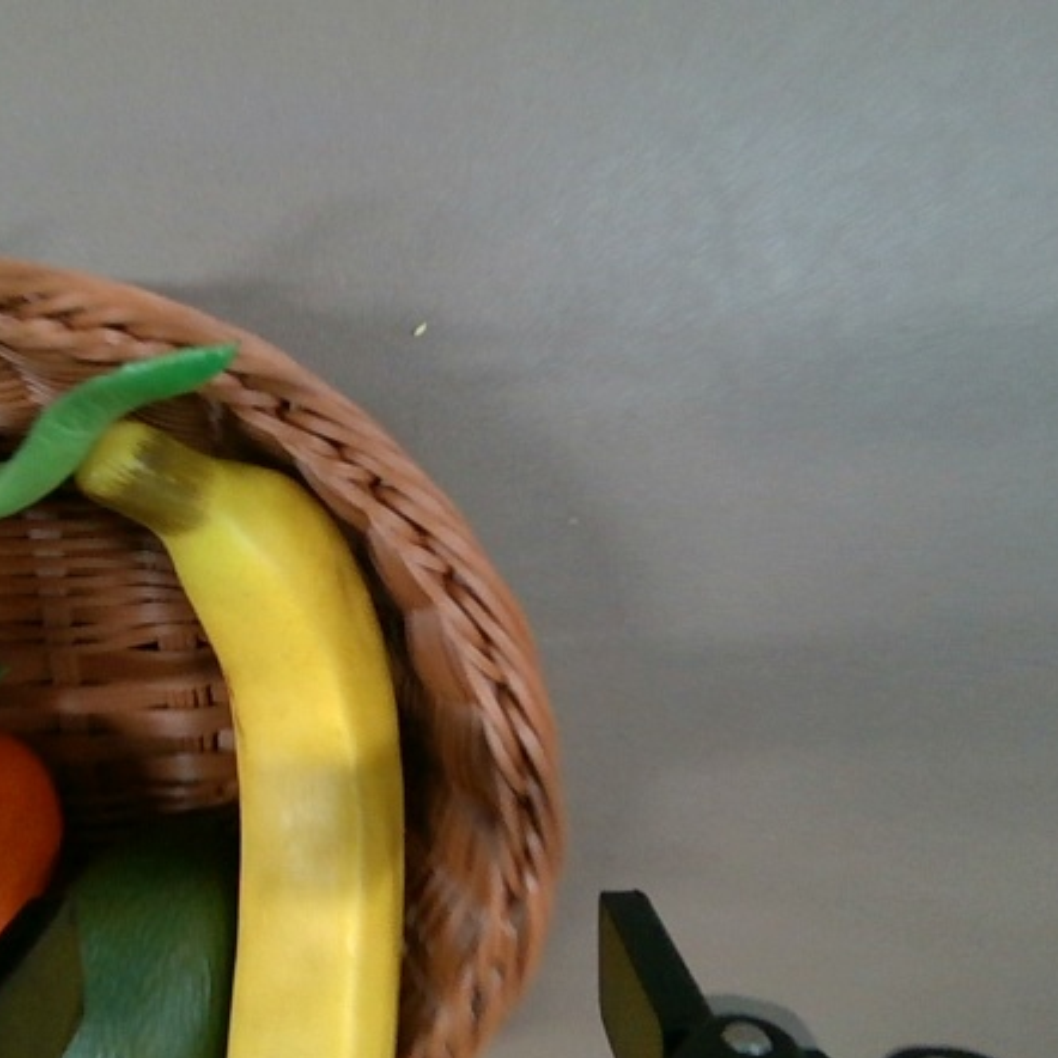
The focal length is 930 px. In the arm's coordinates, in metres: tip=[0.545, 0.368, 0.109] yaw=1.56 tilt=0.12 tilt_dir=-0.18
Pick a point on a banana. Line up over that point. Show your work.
Banana: at (309, 791)
Spot straight below the gripper: (355, 793)
Error right in the picture ≈ -0.010 m
Error up in the picture ≈ 0.000 m
Picture right, in the arm's axes = (cos(yaw), sin(yaw)) = (cos(1.56), sin(1.56)) = (0.011, 1.000)
Picture up, in the arm's axes = (-sin(yaw), cos(yaw)) = (-1.000, 0.011)
Move = error right · picture right + error up · picture up = -0.010 · (0.011, 1.000) + 0.000 · (-1.000, 0.011) = (0.000, -0.010) m
New position = tip + move = (0.545, 0.368) + (0.000, -0.010) = (0.545, 0.358) m
Distance to move = √(0.000² + (-0.010)²) = 0.010 m
Lined up before the move (within 0.02 m)? 0.010 < 0.02, so yes
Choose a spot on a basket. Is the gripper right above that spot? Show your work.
Basket: at (470, 697)
Spot straight below the gripper: (355, 793)
Error right in the picture ≈ 0.026 m
Error up in the picture ≈ 0.022 m
Picture right, in the arm's axes = (cos(yaw), sin(yaw)) = (cos(1.56), sin(1.56)) = (0.011, 1.000)
Picture up, in the arm's axes = (-sin(yaw), cos(yaw)) = (-1.000, 0.011)
Move = error right · picture right + error up · picture up = 0.026 · (0.011, 1.000) + 0.022 · (-1.000, 0.011) = (-0.022, 0.026) m
New position = tip + move = (0.545, 0.368) + (-0.022, 0.026) = (0.523, 0.394) m
Distance to move = √((-0.022)² + 0.026²) = 0.034 m
Lined up (within 0.02 m)? 0.034 ≥ 0.02, so no
